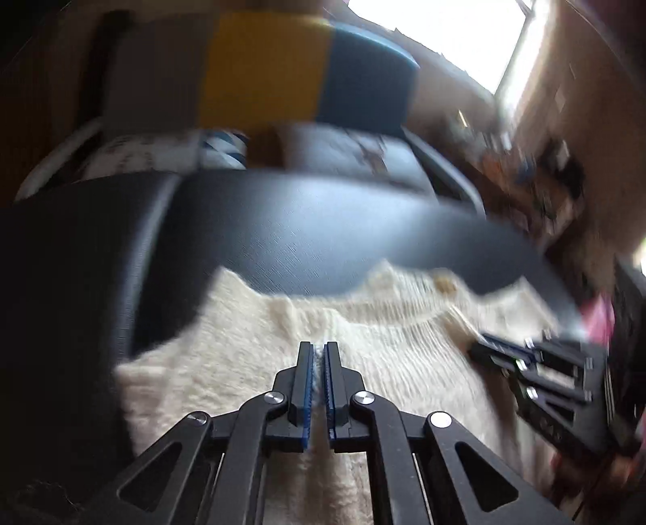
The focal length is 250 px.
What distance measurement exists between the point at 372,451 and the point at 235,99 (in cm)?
86.2

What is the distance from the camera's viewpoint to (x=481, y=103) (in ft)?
3.21

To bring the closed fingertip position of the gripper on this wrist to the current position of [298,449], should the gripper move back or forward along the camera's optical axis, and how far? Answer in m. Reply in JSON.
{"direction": "back", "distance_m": 0.065}

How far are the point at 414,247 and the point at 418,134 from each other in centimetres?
118.4

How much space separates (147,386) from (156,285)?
95mm

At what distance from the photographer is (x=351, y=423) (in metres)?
0.07

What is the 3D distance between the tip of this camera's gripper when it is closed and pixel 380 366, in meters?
0.04

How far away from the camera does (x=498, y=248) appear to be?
387mm

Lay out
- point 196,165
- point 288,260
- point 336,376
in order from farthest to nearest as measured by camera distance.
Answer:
point 196,165 → point 288,260 → point 336,376

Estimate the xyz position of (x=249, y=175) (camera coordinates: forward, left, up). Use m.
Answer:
(0.306, 0.095, 0.142)

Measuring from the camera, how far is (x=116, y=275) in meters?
0.17

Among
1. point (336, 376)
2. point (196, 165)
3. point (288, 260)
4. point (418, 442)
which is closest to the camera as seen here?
point (418, 442)

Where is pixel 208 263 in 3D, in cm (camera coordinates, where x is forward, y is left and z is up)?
(20.5, 9.8, 1.5)

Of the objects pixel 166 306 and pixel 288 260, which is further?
pixel 288 260

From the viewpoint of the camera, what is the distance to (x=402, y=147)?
29.31 inches

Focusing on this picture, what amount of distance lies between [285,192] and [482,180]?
1114 mm

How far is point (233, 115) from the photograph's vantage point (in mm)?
632

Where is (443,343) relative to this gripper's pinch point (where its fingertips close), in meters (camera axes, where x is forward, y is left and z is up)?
(0.037, -0.093, -0.012)

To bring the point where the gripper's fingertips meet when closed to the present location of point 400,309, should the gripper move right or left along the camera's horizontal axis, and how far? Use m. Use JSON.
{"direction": "right", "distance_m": 0.061}

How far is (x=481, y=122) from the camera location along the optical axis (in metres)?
1.08

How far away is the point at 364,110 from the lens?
730 mm

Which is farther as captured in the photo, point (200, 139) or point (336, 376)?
point (200, 139)

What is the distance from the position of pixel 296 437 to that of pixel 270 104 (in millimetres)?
853

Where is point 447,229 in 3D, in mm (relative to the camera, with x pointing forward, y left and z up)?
(358, -204, 82)

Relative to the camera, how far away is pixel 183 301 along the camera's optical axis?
0.584ft

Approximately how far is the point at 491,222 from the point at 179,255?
593 mm
